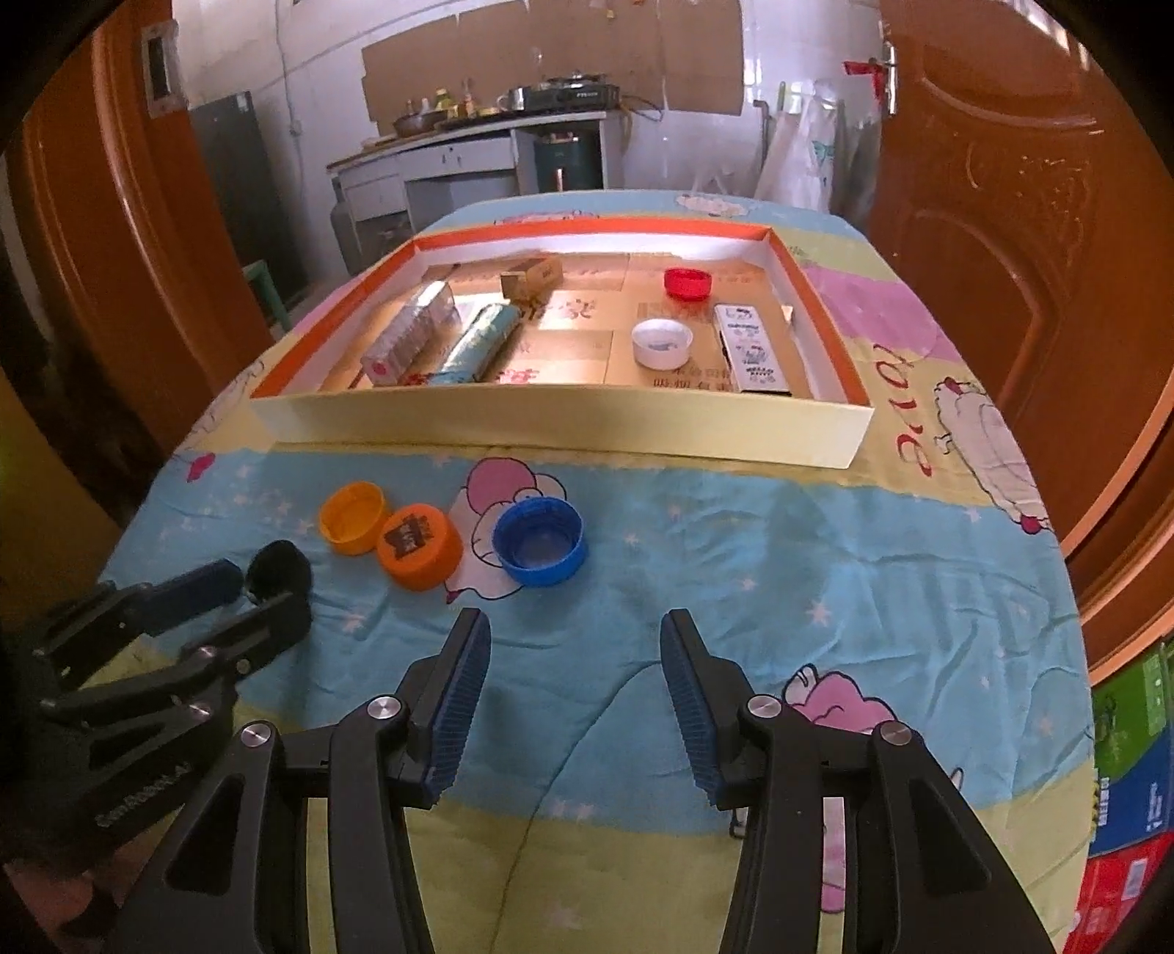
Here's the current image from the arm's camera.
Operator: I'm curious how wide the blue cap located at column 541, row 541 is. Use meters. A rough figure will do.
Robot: Looks like 0.03 meters.
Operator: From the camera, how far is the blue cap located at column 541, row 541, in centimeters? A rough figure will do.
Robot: About 15 centimeters.
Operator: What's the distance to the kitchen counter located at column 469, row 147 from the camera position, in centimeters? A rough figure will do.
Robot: About 126 centimeters.
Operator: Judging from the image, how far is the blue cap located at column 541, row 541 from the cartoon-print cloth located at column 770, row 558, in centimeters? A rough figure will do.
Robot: The distance is about 8 centimeters.
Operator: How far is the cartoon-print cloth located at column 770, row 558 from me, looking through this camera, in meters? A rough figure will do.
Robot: Approximately 0.15 meters.
